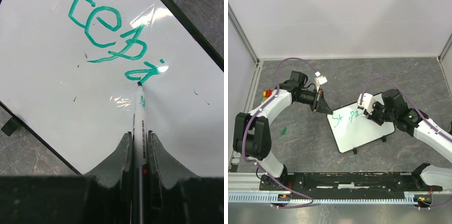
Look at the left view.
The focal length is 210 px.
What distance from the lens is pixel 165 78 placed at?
6.74 inches

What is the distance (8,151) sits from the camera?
0.290 metres

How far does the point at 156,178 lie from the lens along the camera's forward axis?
0.072 meters

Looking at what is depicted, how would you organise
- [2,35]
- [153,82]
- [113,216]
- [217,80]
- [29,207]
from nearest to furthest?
[29,207], [113,216], [217,80], [153,82], [2,35]

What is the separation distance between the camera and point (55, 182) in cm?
3.7

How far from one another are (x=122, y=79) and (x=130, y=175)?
0.103 metres

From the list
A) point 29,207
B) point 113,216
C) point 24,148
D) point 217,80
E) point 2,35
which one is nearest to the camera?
point 29,207

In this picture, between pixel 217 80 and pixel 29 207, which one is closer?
pixel 29 207

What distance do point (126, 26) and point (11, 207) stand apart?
6.16 inches

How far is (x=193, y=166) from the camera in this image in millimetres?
198

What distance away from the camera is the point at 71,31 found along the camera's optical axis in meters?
0.187

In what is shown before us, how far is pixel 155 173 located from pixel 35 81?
0.186 m

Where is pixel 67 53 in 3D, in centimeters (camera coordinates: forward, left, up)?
(19.9, 3.9, 5.3)

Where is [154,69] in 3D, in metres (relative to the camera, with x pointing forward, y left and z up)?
(0.172, -0.035, 0.035)

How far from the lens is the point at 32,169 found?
0.292 metres

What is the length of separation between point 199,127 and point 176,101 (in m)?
0.032

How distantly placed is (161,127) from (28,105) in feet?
0.494

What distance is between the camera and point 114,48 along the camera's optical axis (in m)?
0.178

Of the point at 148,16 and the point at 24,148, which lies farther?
the point at 24,148

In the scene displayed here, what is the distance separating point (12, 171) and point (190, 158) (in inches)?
8.86

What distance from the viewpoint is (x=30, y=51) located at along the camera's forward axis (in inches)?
8.45

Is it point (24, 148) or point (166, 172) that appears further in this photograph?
point (24, 148)

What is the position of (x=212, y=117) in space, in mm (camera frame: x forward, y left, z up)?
(169, -85, -5)
